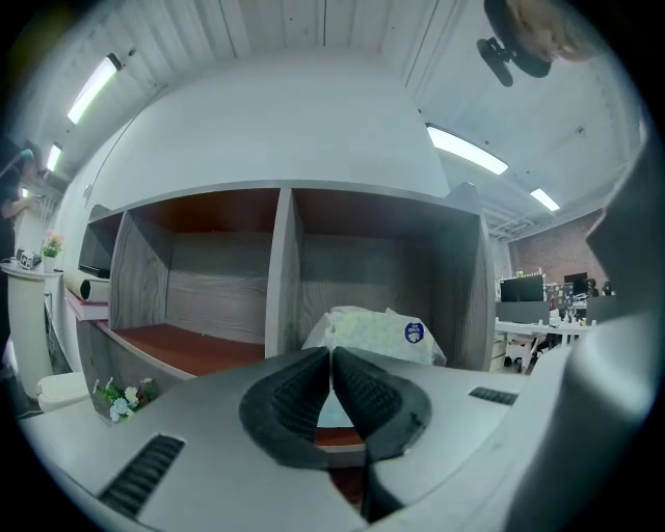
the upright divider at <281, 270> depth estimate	13.7 centimetres
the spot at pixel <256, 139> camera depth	32.4 centimetres
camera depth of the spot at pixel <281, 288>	13.7 centimetres
